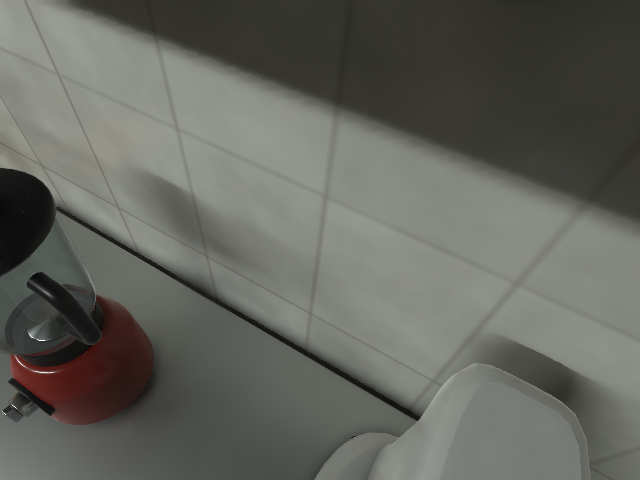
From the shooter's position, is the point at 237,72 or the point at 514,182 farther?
the point at 237,72

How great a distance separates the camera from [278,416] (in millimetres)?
616

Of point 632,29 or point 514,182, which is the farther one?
point 514,182

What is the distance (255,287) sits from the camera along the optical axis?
0.637 metres

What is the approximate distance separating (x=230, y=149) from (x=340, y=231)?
15.2 centimetres

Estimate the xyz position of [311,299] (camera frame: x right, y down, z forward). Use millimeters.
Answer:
(-12, 86, 570)

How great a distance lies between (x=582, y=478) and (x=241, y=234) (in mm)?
437

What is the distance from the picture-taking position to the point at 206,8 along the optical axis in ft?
1.077

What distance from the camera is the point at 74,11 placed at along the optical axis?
16.28 inches

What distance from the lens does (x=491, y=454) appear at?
0.934 feet

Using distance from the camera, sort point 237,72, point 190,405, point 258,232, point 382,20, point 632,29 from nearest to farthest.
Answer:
point 632,29
point 382,20
point 237,72
point 258,232
point 190,405

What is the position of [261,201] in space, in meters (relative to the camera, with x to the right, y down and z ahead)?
(-0.070, -0.046, 0.471)

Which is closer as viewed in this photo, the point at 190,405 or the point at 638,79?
the point at 638,79

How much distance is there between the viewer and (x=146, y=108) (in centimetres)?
46.3

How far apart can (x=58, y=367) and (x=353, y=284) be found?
1.257ft

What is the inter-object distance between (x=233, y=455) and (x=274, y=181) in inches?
16.33

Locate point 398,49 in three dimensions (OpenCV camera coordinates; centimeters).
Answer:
(5.4, -13.2, 27.1)

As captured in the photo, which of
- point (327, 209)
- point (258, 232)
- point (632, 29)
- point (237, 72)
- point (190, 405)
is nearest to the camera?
point (632, 29)

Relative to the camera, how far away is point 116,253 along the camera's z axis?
2.576ft

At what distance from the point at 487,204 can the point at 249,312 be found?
508 mm

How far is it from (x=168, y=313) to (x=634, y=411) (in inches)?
26.40

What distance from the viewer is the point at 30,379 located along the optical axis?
1.612ft

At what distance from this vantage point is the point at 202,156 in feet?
1.544
